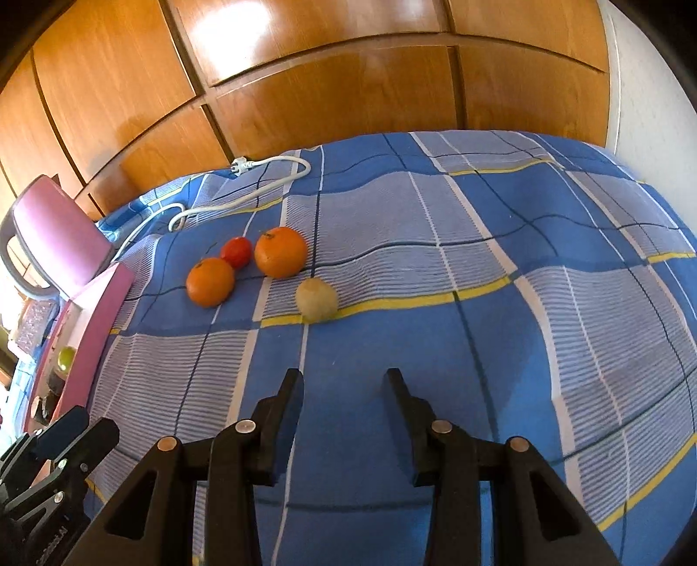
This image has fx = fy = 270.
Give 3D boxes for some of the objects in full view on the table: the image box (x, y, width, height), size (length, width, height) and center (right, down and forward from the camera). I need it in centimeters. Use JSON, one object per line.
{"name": "potato", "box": [295, 277, 43, 46], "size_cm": [2.4, 1.9, 1.9], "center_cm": [-1.8, 1.1, 15.7]}

